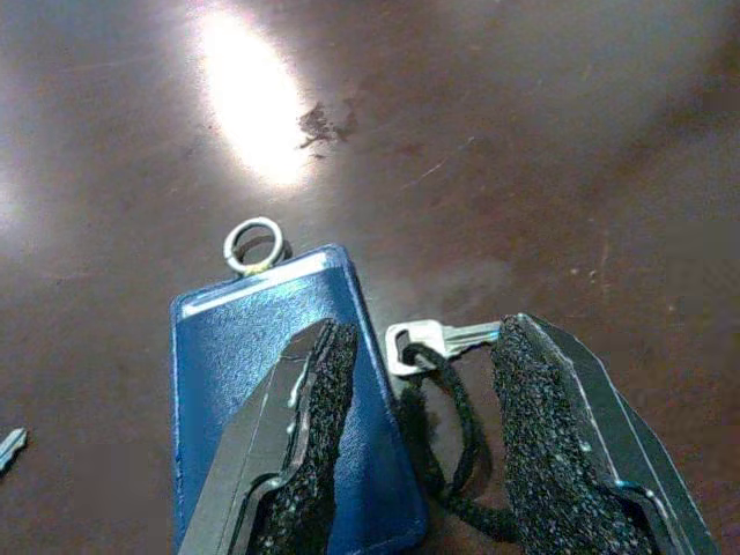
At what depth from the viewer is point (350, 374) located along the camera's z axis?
0.336ft

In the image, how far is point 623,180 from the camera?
0.556 feet

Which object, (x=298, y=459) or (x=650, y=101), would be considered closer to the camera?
(x=298, y=459)

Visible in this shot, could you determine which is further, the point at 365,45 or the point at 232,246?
the point at 365,45

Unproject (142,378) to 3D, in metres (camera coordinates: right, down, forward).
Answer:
(-0.079, 0.034, 0.160)

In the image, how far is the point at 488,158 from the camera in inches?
7.44

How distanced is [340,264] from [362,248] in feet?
0.045

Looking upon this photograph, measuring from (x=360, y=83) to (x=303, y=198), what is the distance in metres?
0.077

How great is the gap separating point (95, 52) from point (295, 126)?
0.187m

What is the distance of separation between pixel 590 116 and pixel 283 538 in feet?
0.624

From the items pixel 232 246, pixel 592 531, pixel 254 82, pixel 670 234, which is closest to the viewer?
pixel 592 531

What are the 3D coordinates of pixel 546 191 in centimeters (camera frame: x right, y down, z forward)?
(6.3, -3.2, 17.4)

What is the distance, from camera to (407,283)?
16.3 centimetres

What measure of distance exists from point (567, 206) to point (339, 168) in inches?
3.64

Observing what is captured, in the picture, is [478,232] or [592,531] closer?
[592,531]

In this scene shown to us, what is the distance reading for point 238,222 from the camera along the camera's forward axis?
0.194 metres

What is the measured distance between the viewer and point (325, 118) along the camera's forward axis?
0.223 metres

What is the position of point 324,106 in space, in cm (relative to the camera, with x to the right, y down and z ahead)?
(-2.5, -8.2, 22.9)

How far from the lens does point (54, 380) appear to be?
0.167 m

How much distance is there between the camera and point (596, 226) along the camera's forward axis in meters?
0.162

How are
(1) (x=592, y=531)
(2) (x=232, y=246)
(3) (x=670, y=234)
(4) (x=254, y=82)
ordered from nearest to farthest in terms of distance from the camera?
(1) (x=592, y=531), (3) (x=670, y=234), (2) (x=232, y=246), (4) (x=254, y=82)

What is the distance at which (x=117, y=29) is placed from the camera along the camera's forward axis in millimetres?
324

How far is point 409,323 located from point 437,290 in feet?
0.050
